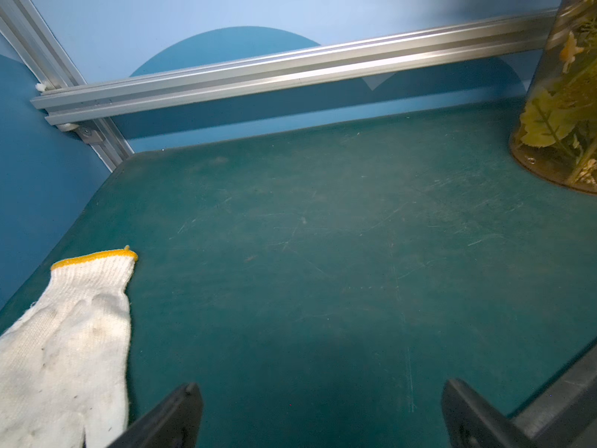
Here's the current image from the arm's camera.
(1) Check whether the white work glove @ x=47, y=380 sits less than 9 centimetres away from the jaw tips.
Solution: nope
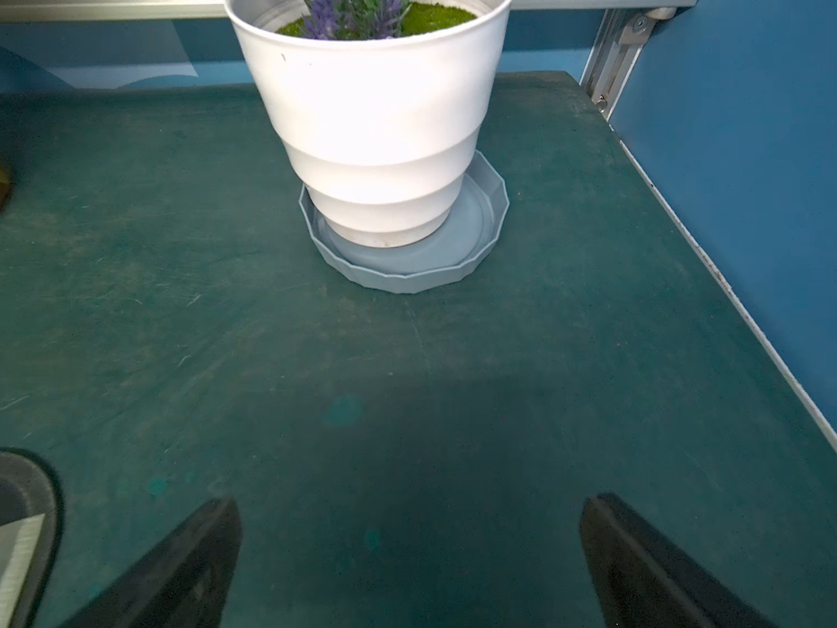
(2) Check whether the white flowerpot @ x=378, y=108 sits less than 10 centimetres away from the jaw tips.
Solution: nope
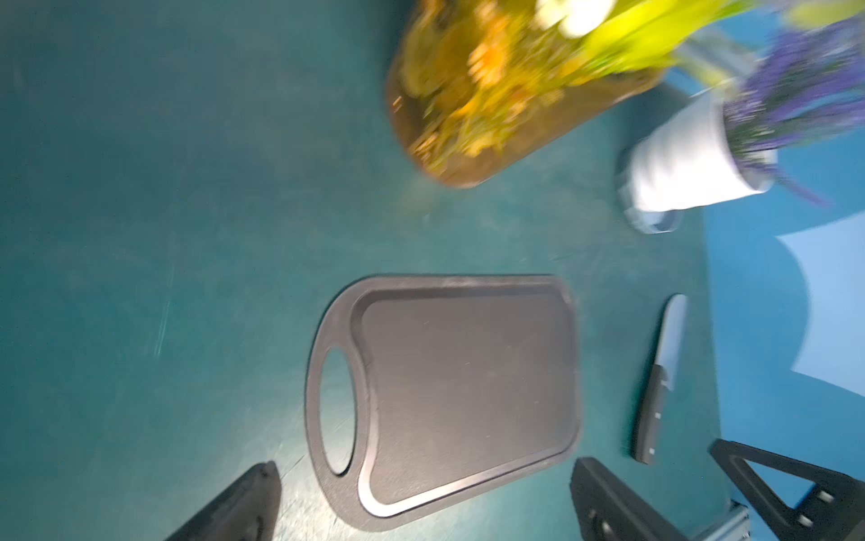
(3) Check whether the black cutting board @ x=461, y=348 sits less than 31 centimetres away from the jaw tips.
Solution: yep
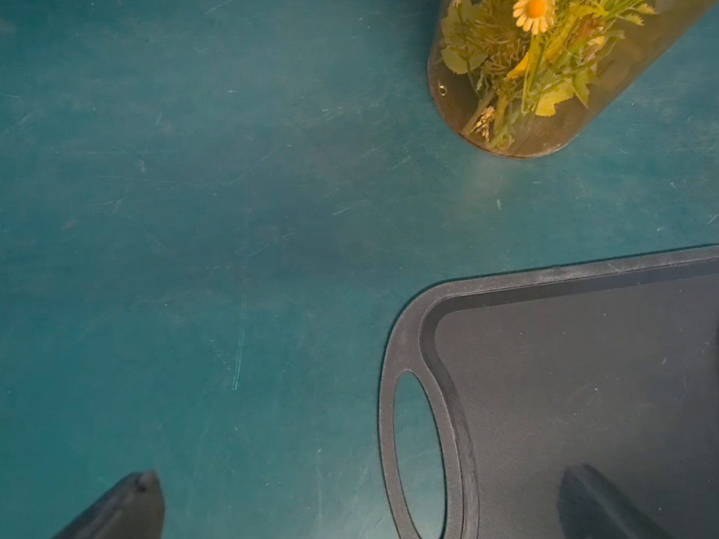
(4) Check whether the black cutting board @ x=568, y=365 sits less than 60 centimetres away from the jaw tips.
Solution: yep
